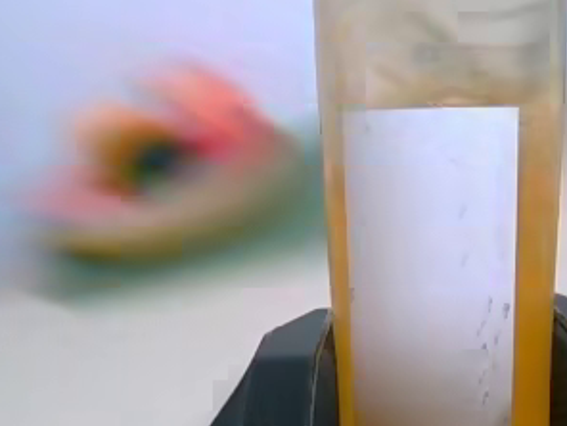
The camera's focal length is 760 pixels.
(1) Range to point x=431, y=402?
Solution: ~8 centimetres.
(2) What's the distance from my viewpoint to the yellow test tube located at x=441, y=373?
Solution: ~8 centimetres.
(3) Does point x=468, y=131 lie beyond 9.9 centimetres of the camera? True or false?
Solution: False.
